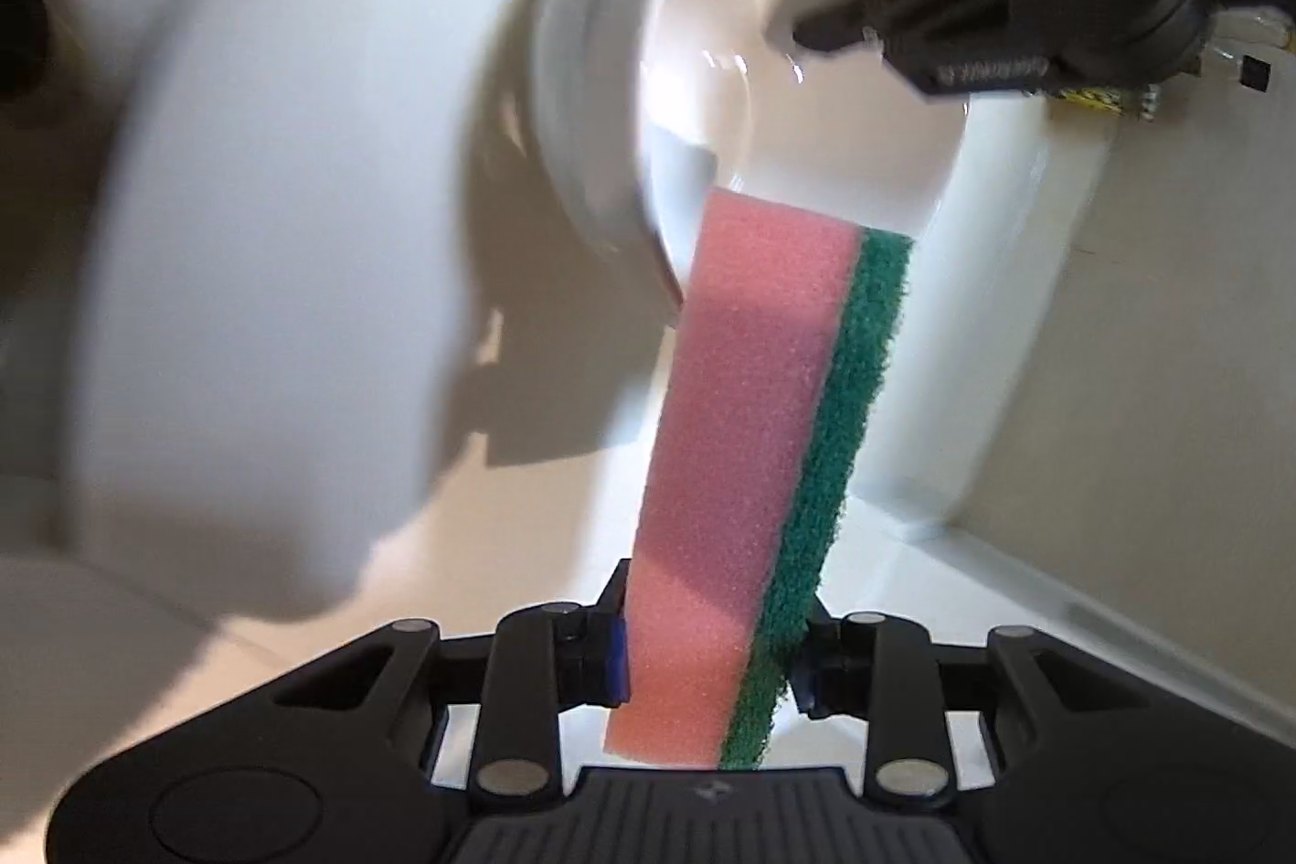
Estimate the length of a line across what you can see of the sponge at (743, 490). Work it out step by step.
Physical span ≈ 2.8 cm
Edge pixels: (649, 467), (839, 514)
Span in pixels = √((839 - 649)² + (514 - 467)²) = 196 px
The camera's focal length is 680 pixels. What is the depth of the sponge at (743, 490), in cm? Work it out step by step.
Depth = focal length · physical span / span in pixels = 680 · 2.8 / 196 = 9.7 cm
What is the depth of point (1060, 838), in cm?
4.5
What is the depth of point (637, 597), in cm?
10.2
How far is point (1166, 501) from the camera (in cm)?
50.9
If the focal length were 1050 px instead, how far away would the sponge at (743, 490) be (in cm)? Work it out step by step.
Depth = focal length · physical span / span in pixels = 1050 · 2.8 / 196 = 15.0 cm
